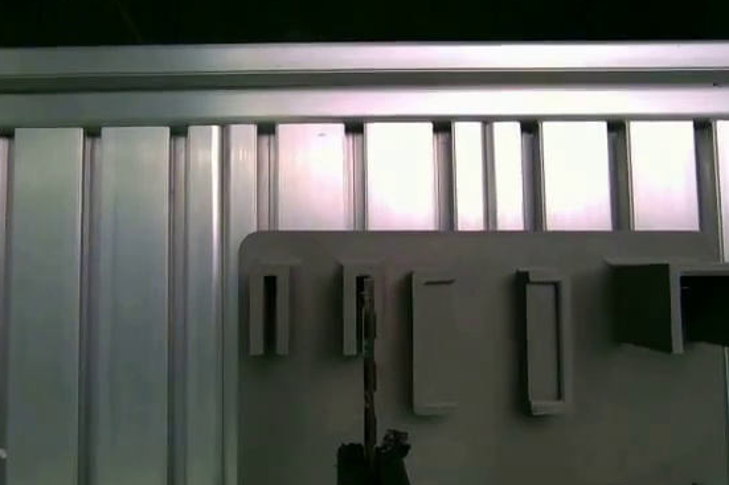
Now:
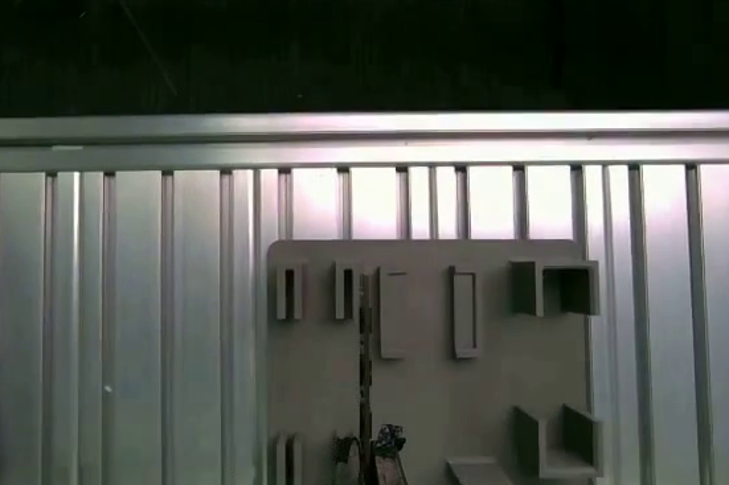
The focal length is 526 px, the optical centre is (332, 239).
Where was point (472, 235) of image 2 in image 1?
[548, 225]
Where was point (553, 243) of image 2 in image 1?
[671, 237]
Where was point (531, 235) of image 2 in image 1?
[636, 225]
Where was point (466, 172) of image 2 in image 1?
[538, 130]
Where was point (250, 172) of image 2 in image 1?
[215, 129]
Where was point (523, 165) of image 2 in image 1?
[623, 121]
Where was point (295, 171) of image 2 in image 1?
[282, 127]
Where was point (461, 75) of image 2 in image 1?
hidden
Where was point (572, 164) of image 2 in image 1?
[696, 119]
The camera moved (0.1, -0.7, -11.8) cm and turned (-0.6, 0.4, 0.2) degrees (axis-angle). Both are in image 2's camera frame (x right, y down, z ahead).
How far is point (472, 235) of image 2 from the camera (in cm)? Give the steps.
Same point in image 1: (548, 225)
Lens distortion: small
Corrected for the turn = (548, 225) rotated by (0.6, -0.4, -0.2) degrees = (544, 219)
Parallax in x = 544 - 472 = 72 px
Pixels from centre = 544 - 332 = 212 px
Depth = (focal length * move right - pixels from centre * move ahead) / parallax = (526 * 0.1 - 212 * (-11.8)) / 72 = (52.6 - (-2501.6)) / 72 = 2554.2 / 72 = 35.5 cm
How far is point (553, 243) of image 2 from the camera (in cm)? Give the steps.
Same point in image 1: (671, 237)
Lens distortion: small
Corrected for the turn = (671, 237) rotated by (0.6, -0.4, -0.2) degrees = (666, 230)
Parallax in x = 666 - 553 = 113 px
Pixels from centre = 666 - 332 = 334 px
Depth = (focal length * move right - pixels from centre * move ahead) / parallax = (526 * 0.1 - 334 * (-11.8)) / 113 = (52.6 - (-3941.2)) / 113 = 3993.8 / 113 = 35.3 cm
